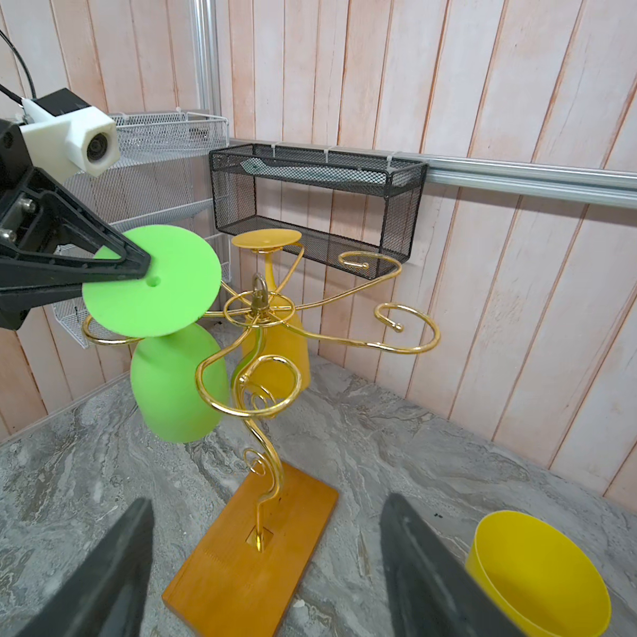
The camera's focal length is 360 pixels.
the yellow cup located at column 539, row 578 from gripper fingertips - 0.348 meters
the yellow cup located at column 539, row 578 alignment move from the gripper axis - right: 0.231 meters, down: 0.233 meters
